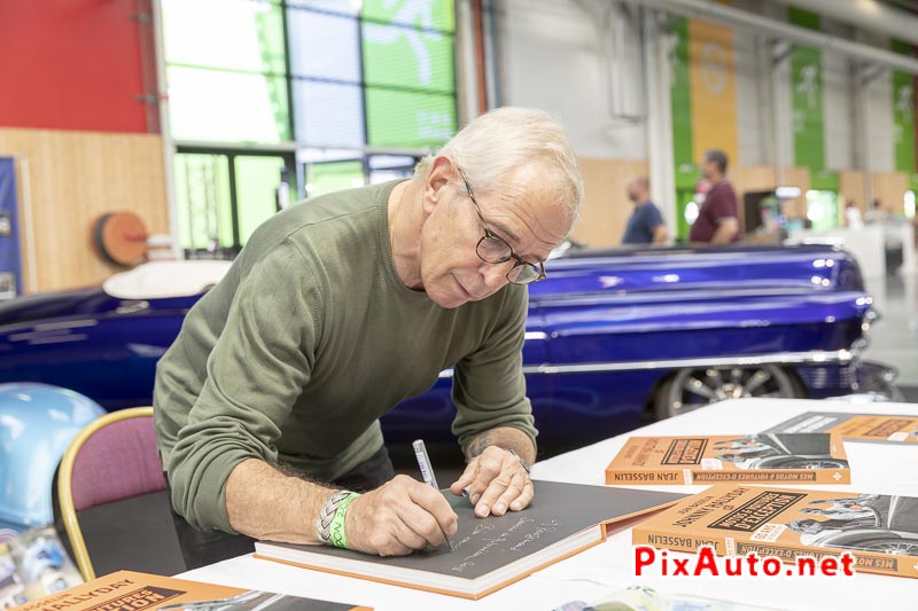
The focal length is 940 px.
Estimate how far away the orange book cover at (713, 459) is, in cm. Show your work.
Endpoints: (611, 459), (848, 458)
Real size ≈ 36.4 cm
Size in the image = sqrt((848 - 611)^2 + (459 - 458)^2) = 237 px
Depth = focal length * real size / size in the image = 940 * 36.4 / 237 = 144.4 cm
